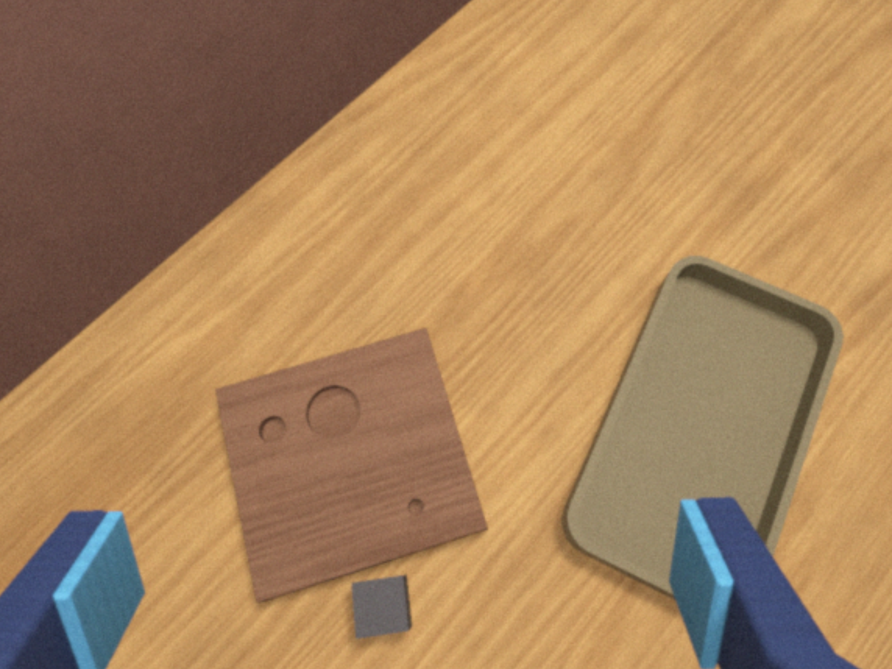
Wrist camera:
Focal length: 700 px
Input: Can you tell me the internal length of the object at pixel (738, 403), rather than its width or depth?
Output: 18.5cm
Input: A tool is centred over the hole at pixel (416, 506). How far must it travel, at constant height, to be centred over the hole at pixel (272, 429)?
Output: 9.6cm
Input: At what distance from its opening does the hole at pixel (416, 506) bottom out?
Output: 0.9cm
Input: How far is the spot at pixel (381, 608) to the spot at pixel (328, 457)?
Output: 8.9cm
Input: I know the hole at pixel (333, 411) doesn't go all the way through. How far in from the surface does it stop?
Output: 0.8cm
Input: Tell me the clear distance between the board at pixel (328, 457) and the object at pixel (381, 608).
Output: 0.5cm
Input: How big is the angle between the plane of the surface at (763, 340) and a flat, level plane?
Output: 0°
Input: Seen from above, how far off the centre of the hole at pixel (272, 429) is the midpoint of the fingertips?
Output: 12.8cm
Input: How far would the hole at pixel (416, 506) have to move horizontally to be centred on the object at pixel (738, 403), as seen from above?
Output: 17.7cm
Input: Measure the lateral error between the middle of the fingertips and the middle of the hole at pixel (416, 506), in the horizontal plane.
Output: 3.5cm
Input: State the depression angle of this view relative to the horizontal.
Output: 72°
